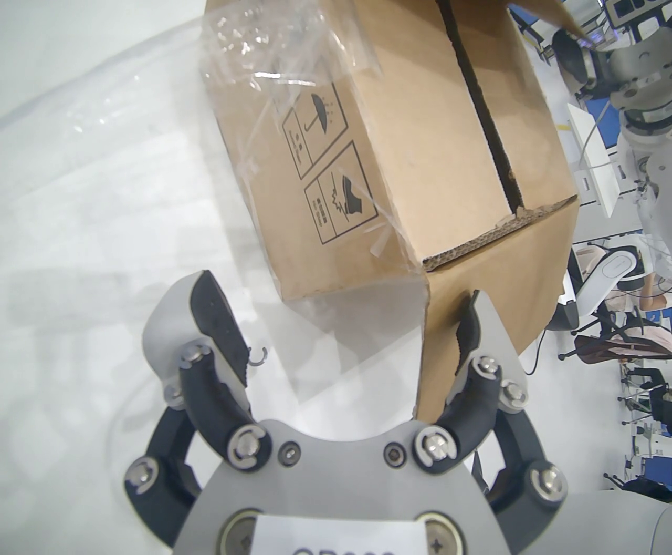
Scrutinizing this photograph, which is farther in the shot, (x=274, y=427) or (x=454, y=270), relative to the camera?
(x=454, y=270)

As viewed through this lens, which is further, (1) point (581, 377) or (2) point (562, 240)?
(1) point (581, 377)

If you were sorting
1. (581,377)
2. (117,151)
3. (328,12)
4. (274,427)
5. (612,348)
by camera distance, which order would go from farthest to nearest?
(581,377)
(612,348)
(117,151)
(328,12)
(274,427)

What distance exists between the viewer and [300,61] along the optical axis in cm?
11.5

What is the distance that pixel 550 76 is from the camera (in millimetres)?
3816

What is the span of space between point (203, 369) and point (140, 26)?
30.6 cm

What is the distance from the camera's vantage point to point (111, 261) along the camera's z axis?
0.17 meters

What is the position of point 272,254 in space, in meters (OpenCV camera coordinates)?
(-0.060, -0.020, 0.214)

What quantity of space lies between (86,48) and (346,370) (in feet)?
1.18

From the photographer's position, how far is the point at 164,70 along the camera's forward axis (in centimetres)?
20.2

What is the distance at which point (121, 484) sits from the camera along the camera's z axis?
0.15 m

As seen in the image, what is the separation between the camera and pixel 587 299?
154.3cm

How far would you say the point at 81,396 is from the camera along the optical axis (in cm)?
15.1

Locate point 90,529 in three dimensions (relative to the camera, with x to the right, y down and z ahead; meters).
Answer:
(-0.163, 0.162, 0.138)

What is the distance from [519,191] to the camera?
0.693 ft

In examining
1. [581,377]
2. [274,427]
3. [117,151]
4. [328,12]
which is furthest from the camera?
[581,377]

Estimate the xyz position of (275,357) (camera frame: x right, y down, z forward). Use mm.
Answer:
(-59, 71, 223)

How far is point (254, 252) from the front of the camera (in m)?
0.23

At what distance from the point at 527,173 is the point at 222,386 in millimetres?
280

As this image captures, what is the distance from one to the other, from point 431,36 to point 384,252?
5.60 inches

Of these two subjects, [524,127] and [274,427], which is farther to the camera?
[524,127]

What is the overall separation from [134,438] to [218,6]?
0.30 metres

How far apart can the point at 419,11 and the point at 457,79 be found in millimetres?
46
